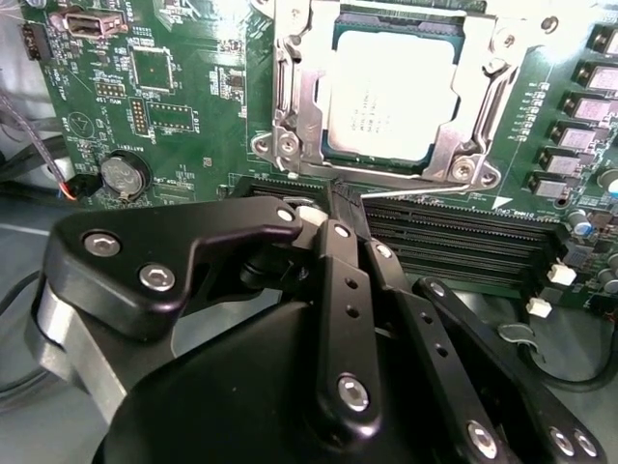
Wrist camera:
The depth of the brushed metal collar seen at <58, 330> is 7.3 cm.
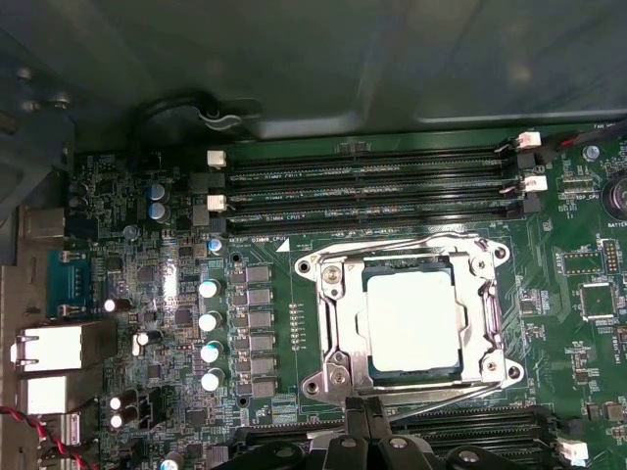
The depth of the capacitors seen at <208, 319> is 17.4 cm.
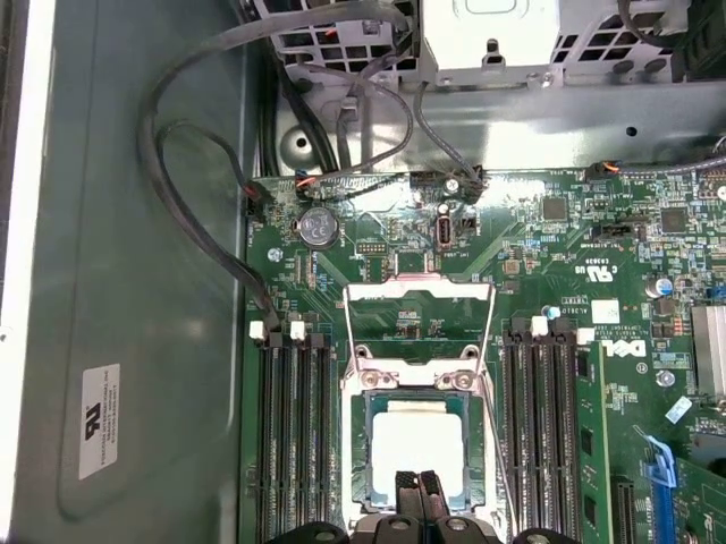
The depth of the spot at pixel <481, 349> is 22.0 cm.
